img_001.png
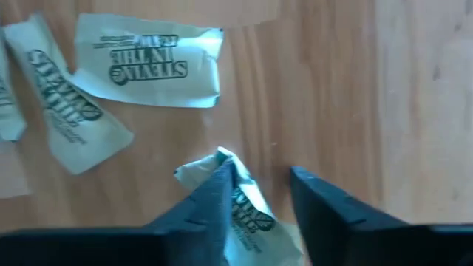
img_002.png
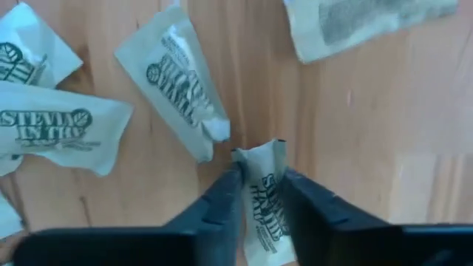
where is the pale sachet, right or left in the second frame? left
